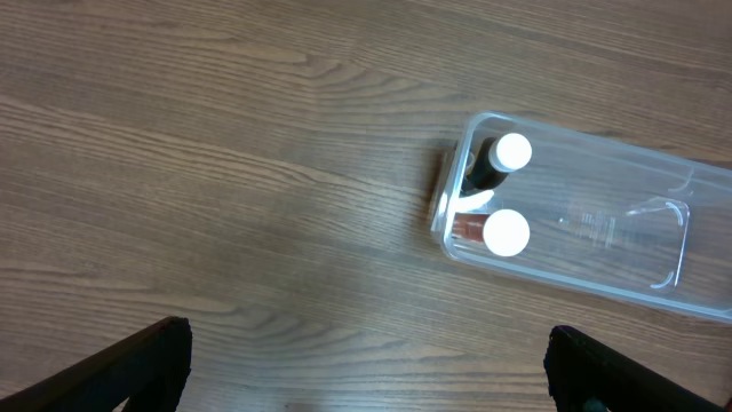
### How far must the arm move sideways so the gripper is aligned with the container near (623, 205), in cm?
29.7 cm right

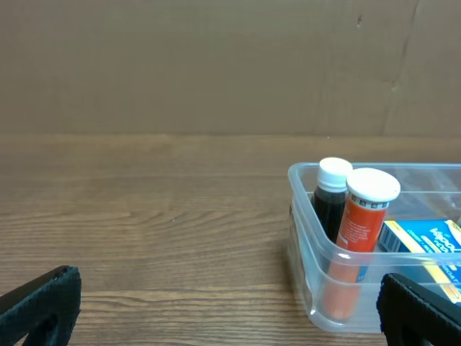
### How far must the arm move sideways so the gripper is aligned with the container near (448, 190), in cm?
24.1 cm right

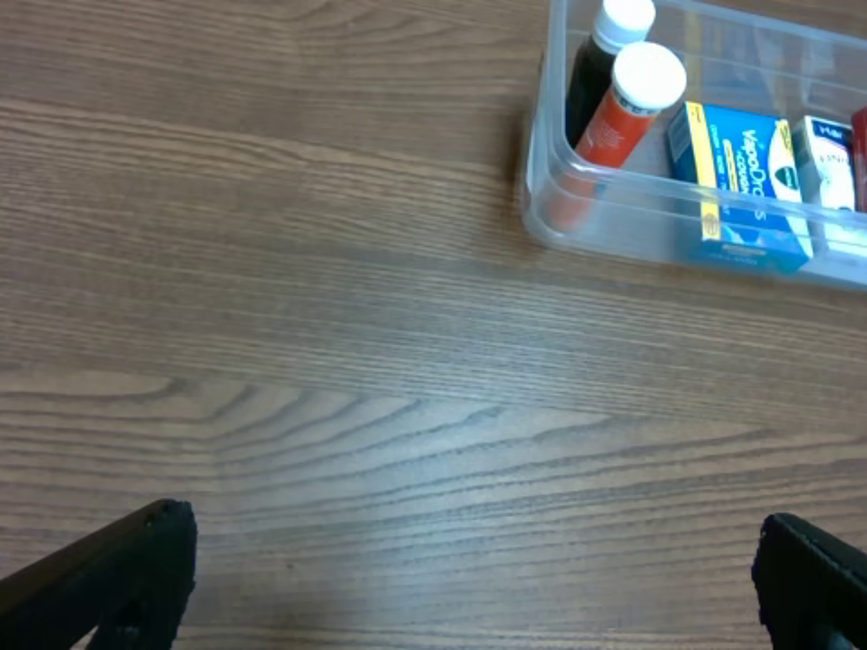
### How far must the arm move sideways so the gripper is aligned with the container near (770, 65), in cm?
19.4 cm right

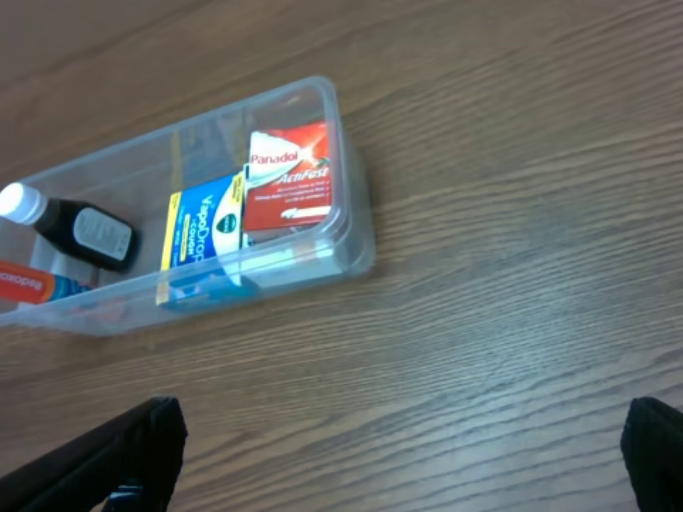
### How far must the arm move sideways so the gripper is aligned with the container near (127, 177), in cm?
24.4 cm left

